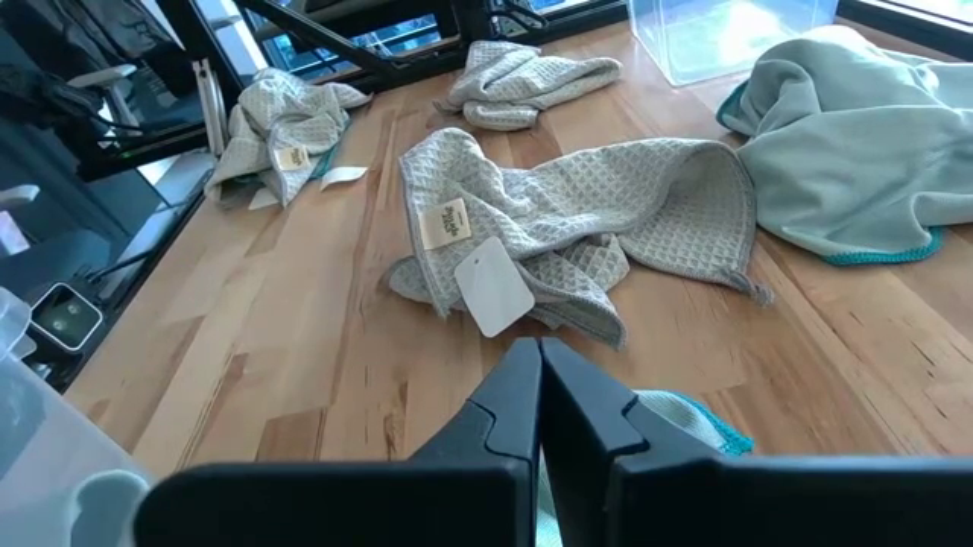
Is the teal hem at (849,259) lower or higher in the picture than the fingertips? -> higher
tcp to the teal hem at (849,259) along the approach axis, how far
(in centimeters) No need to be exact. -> 15 centimeters
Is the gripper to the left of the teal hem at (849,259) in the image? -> yes
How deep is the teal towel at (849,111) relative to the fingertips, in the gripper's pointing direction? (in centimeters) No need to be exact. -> 19 centimeters
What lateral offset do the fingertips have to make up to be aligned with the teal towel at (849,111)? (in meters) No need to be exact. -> right by 0.18 meters
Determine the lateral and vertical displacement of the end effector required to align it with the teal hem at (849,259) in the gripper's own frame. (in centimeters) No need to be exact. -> right by 18 centimeters, down by 3 centimeters
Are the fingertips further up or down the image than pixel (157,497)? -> up
